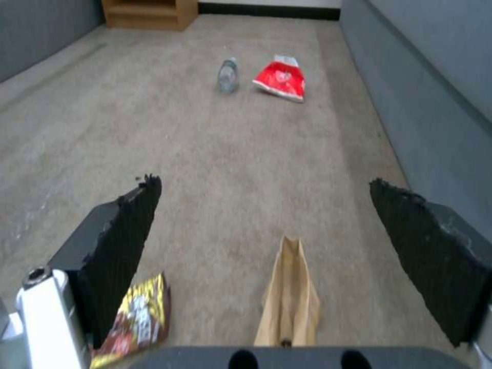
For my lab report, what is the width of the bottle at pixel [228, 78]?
62 millimeters
